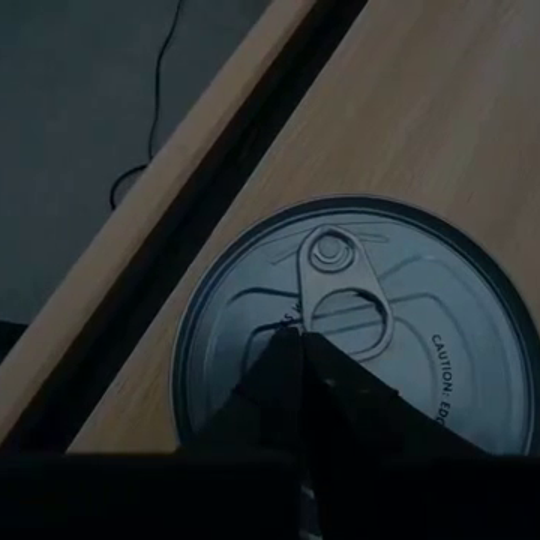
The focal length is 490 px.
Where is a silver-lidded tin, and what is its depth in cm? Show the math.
Position in the image: (354, 267)
Endpoints: (184, 314), (534, 329)
Size in the image = √((534 − 184)² + (329 − 314)²) = 350 px
Real size ≈ 9.3 cm
Depth = focal length × real size ÷ size in the image = 490 × 9.3 ÷ 350 = 13.0 cm
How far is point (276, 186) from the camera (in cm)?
14.1
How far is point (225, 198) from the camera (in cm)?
15.2
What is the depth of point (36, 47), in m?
1.005
